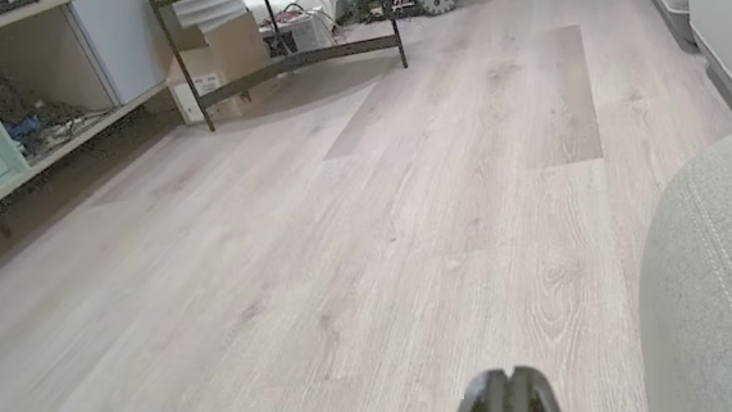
point (383, 149) or point (330, 261) nearer to camera -> Point (330, 261)
What's the depth of point (324, 311) in this frame? No need to be exact. -> Approximately 1.1 metres
How far apart, point to point, are point (430, 144) and point (294, 403)? No need to be exact. -> Approximately 0.9 metres
At what distance from the camera does point (430, 144) appear? No need to be exact. -> Approximately 1.7 metres
Estimate how far from the lens point (294, 403) is. No need to be exact. -> Approximately 0.9 metres
How far into the scene is point (453, 23), counting from the camera? No need to be exact. -> Approximately 2.9 metres
